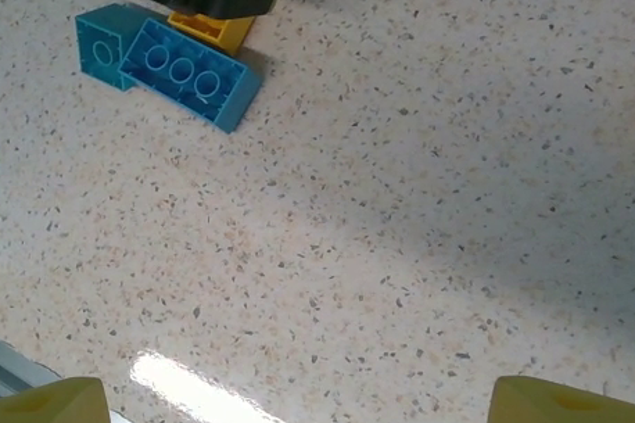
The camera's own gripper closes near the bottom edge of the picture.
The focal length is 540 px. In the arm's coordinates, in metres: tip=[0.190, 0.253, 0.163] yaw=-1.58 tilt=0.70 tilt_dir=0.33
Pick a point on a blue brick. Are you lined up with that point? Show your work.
Blue brick: pixel (190, 72)
Where the gripper would land if lowered straight down: (392, 345)
Error right in the picture ≈ -0.090 m
Error up in the picture ≈ 0.132 m
Picture right, in the arm's axes = (cos(yaw), sin(yaw)) = (cos(-1.58), sin(-1.58)) = (-0.009, -1.000)
Picture up, in the arm's axes = (-sin(yaw), cos(yaw)) = (1.000, -0.009)
Move = error right × picture right + error up × picture up = -0.090 × (-0.009, -1.000) + 0.132 × (1.000, -0.009) = (0.133, 0.089) m
Target = tip + move = (0.190, 0.253) + (0.133, 0.089) = (0.323, 0.342) m
Distance to move = √(0.133² + 0.089²) = 0.160 m
Lined up (within 0.02 m)? 0.160 ≥ 0.02, so no
